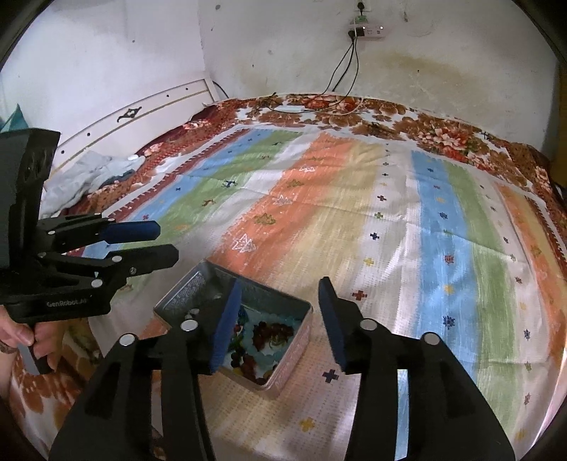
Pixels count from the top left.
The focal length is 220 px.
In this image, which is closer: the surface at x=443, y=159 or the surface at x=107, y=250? surface at x=107, y=250
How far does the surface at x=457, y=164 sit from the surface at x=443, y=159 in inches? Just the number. 2.2
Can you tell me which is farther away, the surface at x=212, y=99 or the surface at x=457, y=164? surface at x=212, y=99
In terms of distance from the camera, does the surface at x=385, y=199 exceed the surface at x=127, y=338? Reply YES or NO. YES
